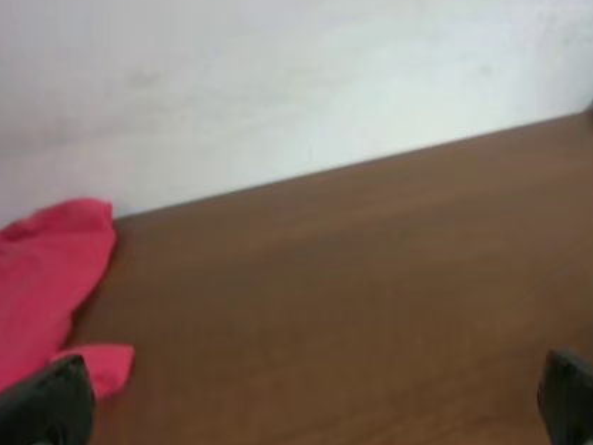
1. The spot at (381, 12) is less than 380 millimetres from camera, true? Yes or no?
no
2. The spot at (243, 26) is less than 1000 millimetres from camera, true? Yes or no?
yes
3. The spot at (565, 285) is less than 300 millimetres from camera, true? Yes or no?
no
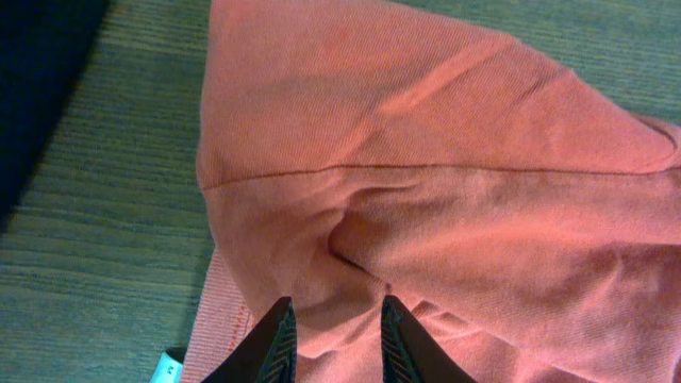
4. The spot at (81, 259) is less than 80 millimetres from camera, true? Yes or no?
no
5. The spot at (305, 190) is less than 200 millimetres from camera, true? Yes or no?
yes
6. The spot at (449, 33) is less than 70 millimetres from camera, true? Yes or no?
no
